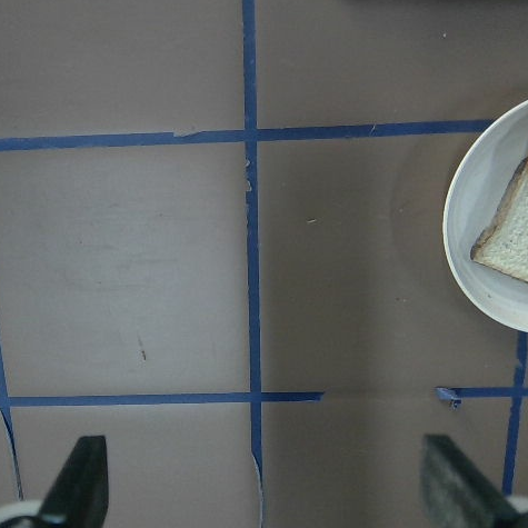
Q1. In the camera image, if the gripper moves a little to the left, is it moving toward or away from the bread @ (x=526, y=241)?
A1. Away from.

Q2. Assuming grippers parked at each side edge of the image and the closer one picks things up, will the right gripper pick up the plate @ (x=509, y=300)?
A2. Yes.

